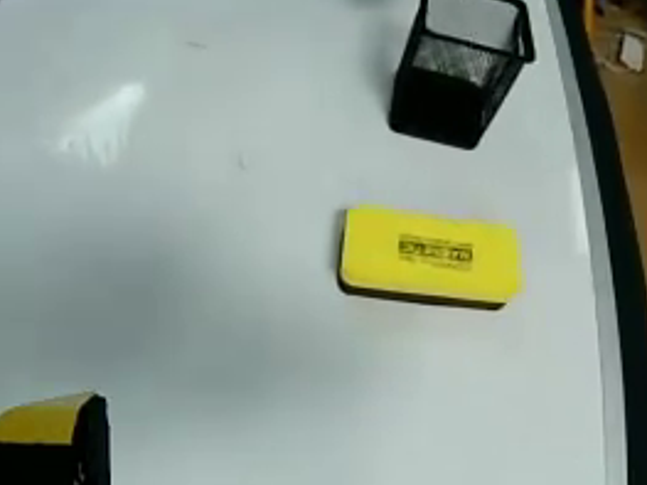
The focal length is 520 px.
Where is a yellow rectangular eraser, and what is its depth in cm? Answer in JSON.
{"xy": [397, 254], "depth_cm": 29.8}
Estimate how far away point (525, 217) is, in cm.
37.1
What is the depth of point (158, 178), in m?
0.315
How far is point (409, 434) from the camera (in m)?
0.263
